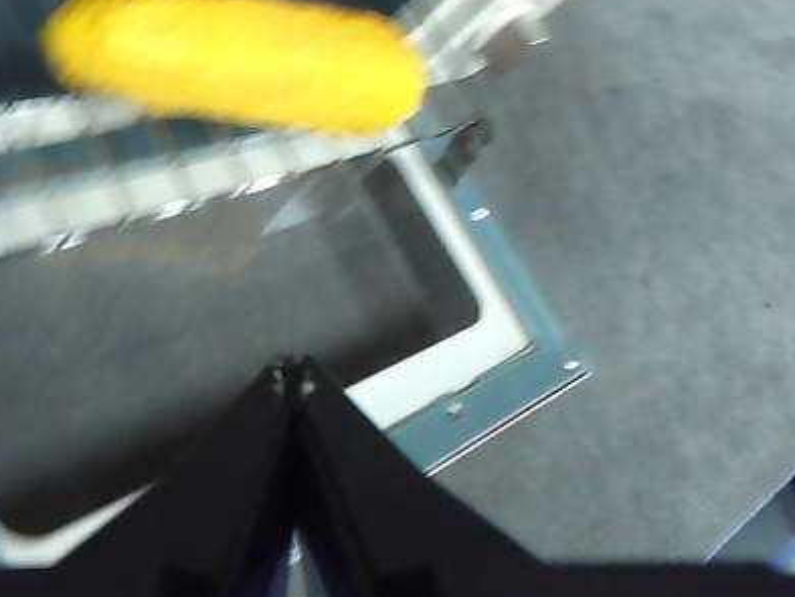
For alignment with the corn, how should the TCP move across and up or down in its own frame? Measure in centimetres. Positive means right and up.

[-2.7, 1.3]

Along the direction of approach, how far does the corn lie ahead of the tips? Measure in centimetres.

19.1

